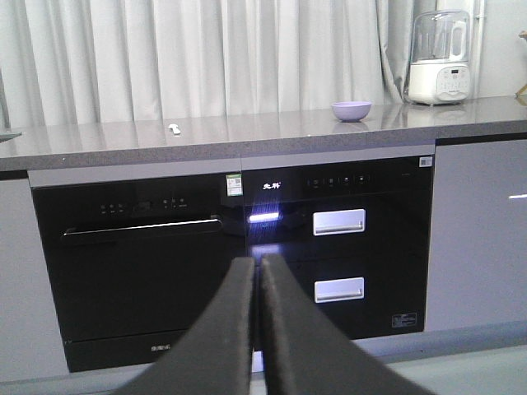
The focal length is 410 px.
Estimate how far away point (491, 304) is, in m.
1.413
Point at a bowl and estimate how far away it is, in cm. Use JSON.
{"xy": [348, 111], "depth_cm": 133.7}
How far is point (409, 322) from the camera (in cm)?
140.6
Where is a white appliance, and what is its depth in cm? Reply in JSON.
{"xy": [440, 73], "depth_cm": 159.1}
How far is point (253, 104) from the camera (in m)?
1.787
